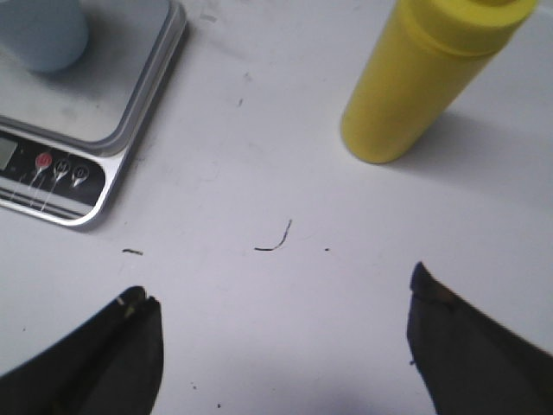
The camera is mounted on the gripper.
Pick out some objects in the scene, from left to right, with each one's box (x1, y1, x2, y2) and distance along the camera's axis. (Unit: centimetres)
digital kitchen scale: [0, 0, 186, 227], 30.6 cm
yellow bottle: [341, 0, 537, 163], 21.0 cm

